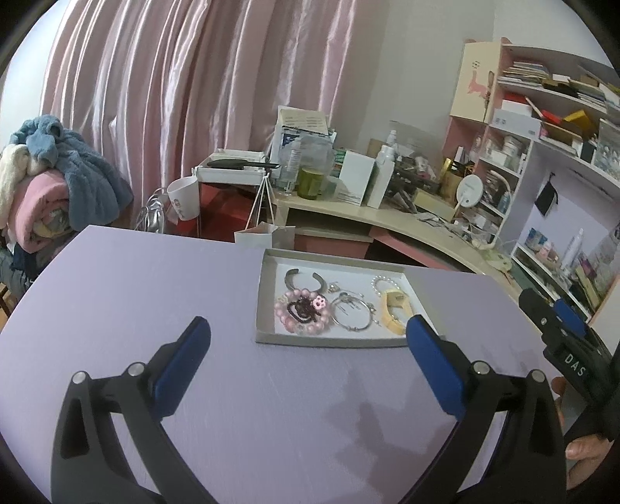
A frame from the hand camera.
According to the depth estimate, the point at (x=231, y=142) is 89 centimeters from the camera.
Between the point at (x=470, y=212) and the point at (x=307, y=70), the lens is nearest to the point at (x=307, y=70).
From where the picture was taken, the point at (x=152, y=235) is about 42 centimeters away.
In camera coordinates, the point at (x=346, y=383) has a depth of 26 centimeters.
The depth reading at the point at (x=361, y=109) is 97 centimeters.
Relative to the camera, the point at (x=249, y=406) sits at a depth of 21 centimeters.
